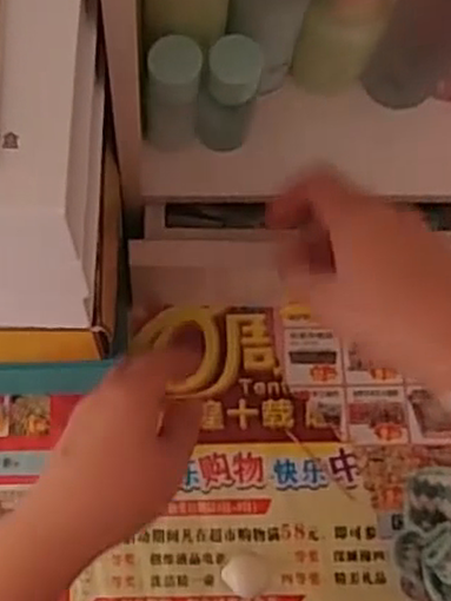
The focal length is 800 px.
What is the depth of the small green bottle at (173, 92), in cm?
42.3
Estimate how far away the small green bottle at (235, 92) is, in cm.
42.5
